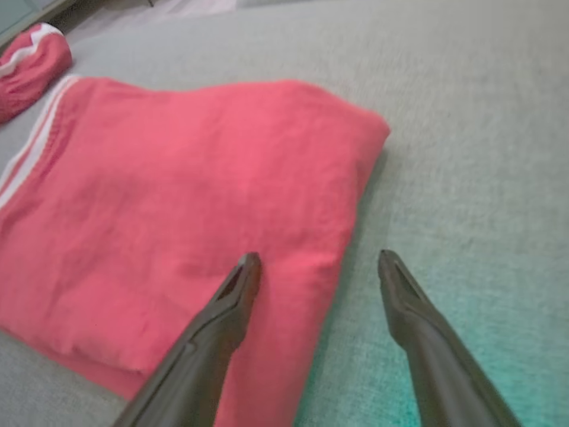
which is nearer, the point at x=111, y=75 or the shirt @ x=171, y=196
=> the shirt @ x=171, y=196
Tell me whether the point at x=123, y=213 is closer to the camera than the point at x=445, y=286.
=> no
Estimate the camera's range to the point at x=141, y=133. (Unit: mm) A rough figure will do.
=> 138 mm
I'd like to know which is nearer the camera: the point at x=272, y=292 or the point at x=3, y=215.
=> the point at x=272, y=292
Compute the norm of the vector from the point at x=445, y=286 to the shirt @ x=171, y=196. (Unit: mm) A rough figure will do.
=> 111 mm
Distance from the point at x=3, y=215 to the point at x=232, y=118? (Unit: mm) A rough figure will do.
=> 146 mm
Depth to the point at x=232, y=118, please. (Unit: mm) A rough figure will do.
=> 128 mm
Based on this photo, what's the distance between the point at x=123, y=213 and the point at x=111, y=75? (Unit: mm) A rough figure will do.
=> 251 mm
